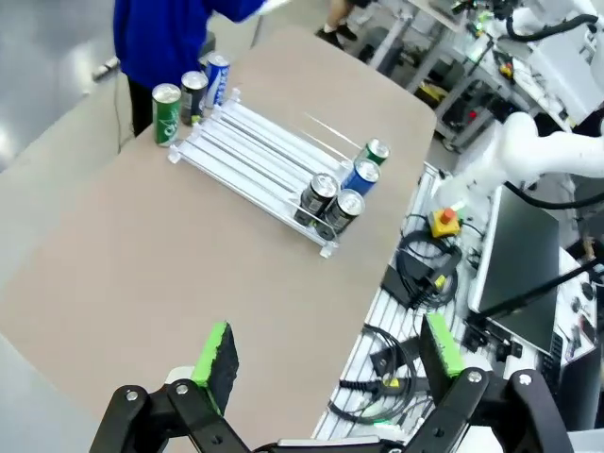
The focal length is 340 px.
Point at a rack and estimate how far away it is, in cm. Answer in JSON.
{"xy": [248, 153], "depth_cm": 71.0}
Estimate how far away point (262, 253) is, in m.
0.628
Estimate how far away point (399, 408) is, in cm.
69.6
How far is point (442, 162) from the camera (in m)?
2.368
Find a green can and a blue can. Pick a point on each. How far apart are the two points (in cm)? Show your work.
Green can: at (376, 151), depth: about 64.1 cm
Blue can: at (365, 174), depth: about 60.4 cm
Difference in the image plane: about 5.9 cm
Depth difference = 64.1 - 60.4 = 3.7 cm
Straight-line distance = sqrt(difference in the image plane^2 + depth difference^2) = sqrt(5.9^2 + 3.7^2) = 7.0 cm
